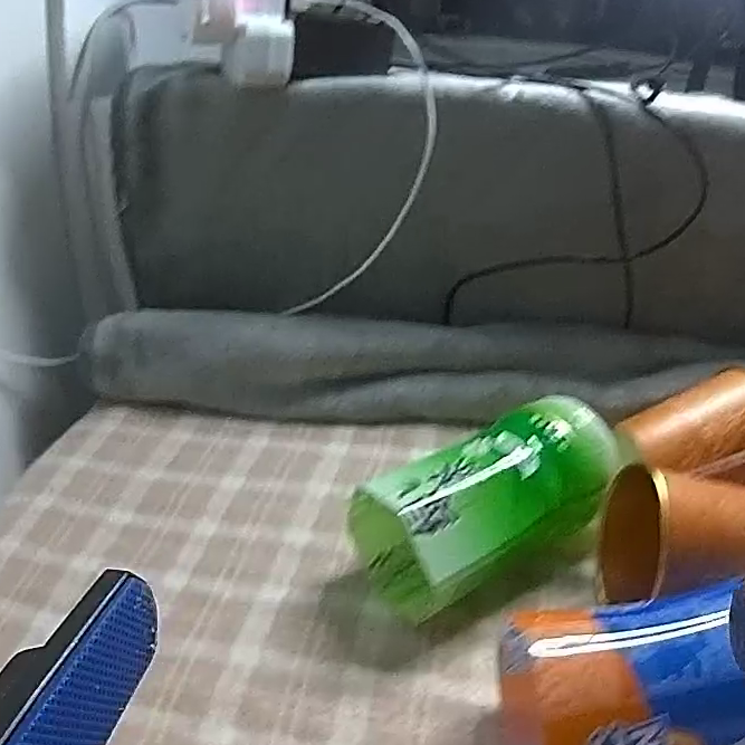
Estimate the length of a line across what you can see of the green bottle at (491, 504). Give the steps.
Real size ~ 5.4 cm
Opposite edges: (460, 442), (518, 557)
Size in the image = sqrt((518 - 460)**2 + (557 - 442)**2) = 129 px
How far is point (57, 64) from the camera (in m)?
0.375
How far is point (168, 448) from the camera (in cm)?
37.0
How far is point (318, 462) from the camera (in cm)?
36.6
